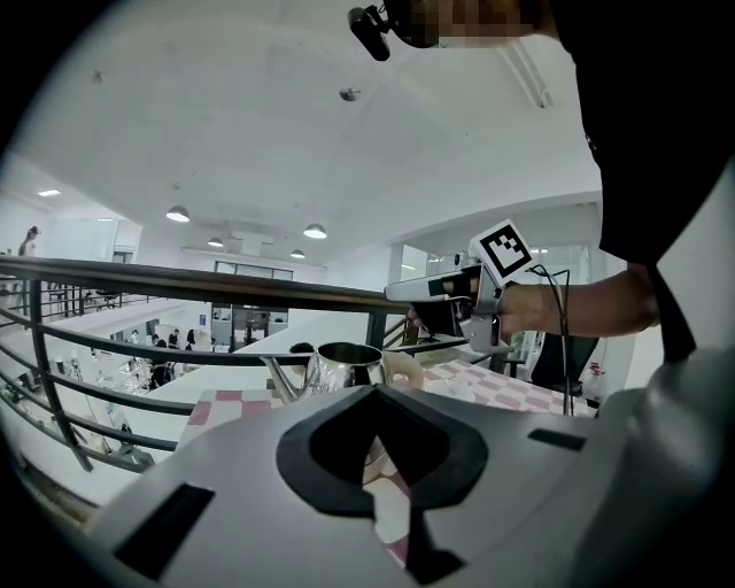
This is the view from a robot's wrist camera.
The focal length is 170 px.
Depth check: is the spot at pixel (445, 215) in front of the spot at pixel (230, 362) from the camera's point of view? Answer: nope
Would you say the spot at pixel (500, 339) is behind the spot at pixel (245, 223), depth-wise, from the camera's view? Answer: nope
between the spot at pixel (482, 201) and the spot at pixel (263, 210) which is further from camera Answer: the spot at pixel (263, 210)
